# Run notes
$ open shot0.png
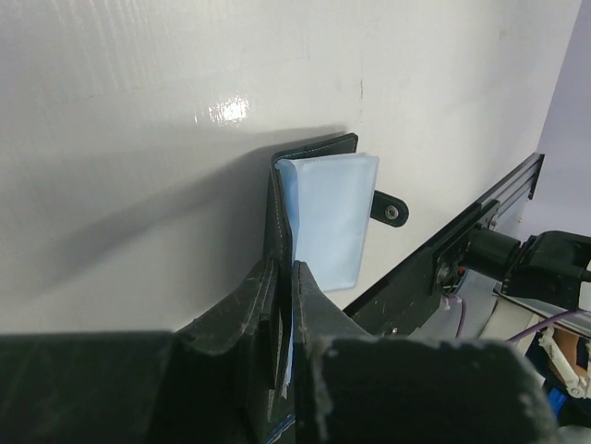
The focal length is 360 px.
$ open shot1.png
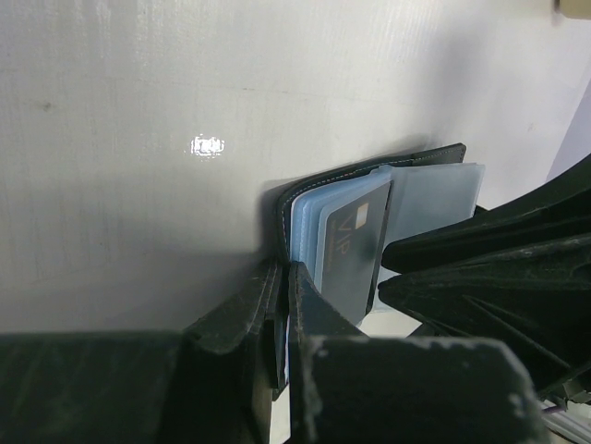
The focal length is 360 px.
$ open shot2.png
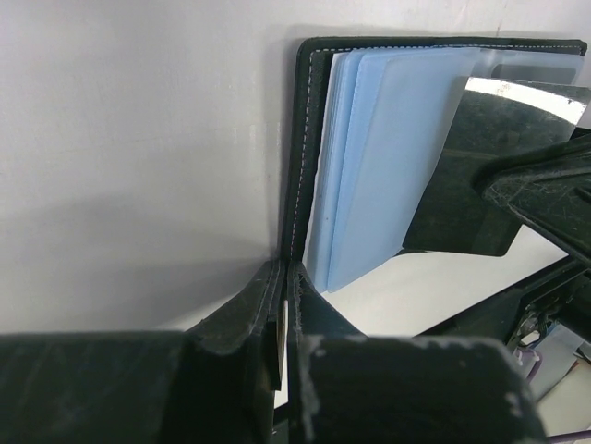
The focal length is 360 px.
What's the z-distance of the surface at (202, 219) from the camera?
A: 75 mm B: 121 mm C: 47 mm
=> B: 121 mm
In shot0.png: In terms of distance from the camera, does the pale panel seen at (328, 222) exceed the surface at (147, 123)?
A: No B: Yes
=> B: Yes
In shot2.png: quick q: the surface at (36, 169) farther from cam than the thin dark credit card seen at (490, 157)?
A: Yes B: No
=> B: No
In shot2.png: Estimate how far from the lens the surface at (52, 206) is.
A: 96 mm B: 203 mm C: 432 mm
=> A: 96 mm
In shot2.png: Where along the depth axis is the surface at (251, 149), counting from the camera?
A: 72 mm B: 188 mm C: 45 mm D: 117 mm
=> D: 117 mm
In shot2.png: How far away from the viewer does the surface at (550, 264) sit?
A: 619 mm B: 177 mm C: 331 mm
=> C: 331 mm
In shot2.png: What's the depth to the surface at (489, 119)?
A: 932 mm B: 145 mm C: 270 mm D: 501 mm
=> B: 145 mm
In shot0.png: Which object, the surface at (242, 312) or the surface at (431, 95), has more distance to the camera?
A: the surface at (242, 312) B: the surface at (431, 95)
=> B: the surface at (431, 95)
